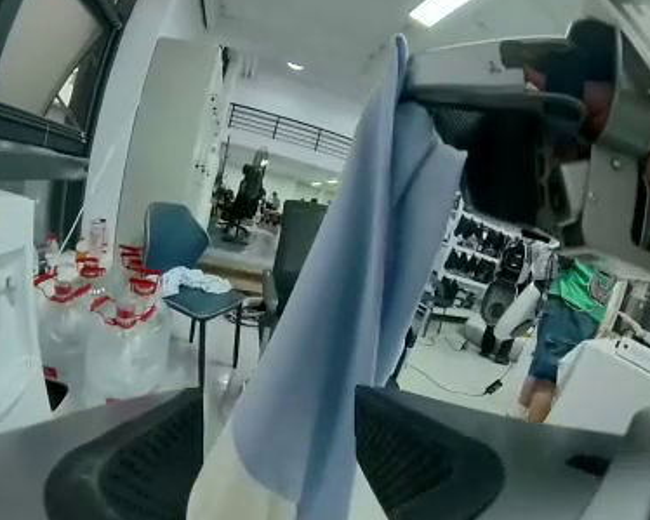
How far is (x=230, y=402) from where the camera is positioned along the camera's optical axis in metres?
1.07

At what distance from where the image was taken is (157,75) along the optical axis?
117.8 cm

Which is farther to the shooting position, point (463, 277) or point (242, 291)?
point (463, 277)

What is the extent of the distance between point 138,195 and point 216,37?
2.20m

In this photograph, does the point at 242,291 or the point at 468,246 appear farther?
the point at 468,246

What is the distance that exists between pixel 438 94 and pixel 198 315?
1.07 meters

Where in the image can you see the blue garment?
(341,298)

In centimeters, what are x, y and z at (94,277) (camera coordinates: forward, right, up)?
(78.2, -88.2, -7.1)

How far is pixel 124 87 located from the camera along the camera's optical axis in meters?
1.12

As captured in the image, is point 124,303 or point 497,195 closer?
point 497,195

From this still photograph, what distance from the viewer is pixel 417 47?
216.3 cm

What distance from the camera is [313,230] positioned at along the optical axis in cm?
114.5

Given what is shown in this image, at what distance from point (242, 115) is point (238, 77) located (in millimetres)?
1079

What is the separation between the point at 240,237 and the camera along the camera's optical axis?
404.5 cm

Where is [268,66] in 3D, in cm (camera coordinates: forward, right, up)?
(516.2, -115.2, 447.5)

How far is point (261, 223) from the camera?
17.760 feet

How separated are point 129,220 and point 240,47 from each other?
230.5cm

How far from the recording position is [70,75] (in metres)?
0.85
